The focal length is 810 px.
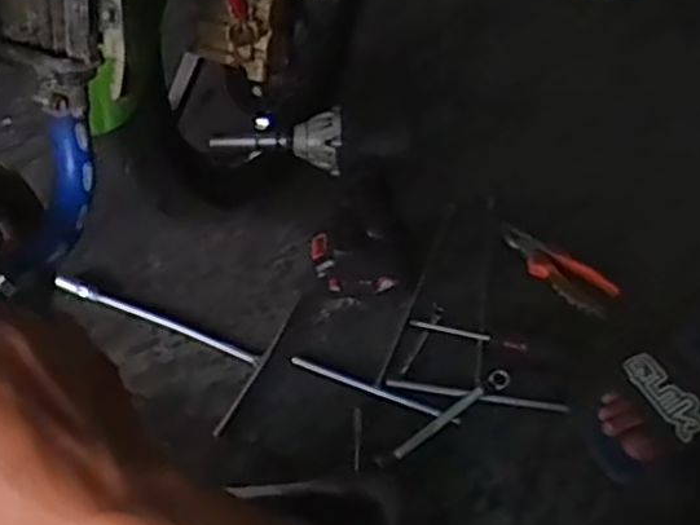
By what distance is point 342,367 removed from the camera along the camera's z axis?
86.5 cm

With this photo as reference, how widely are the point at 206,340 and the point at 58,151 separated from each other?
413 millimetres

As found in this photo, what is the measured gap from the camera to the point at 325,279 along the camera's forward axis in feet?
3.00

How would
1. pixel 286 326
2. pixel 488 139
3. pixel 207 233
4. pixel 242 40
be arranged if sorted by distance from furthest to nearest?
pixel 488 139 > pixel 207 233 > pixel 286 326 > pixel 242 40

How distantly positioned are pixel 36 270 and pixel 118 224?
57.9 cm

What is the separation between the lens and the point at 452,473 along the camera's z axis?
31.48 inches

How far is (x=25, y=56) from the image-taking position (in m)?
0.48

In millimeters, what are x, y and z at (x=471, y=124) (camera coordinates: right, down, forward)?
(175, -199, 1170)

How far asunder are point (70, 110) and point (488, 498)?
538 millimetres

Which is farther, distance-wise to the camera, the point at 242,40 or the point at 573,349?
the point at 573,349

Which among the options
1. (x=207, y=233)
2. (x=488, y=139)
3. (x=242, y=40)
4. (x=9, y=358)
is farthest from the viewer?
(x=488, y=139)

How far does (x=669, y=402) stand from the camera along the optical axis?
30.87 inches

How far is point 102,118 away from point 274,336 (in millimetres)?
315

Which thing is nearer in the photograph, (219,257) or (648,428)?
(648,428)

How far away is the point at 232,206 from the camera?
1.00 m

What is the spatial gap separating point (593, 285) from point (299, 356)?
0.34m

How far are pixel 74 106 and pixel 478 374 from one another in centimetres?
52.0

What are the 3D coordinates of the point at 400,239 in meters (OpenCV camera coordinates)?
(0.055, -0.025, 0.878)

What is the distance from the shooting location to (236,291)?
36.88 inches

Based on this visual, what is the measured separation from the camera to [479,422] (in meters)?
0.83

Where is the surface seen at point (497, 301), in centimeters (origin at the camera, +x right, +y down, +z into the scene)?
(16.5, 4.4, 90.6)

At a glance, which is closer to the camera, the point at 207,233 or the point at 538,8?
the point at 207,233

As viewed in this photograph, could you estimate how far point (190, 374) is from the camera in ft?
2.90
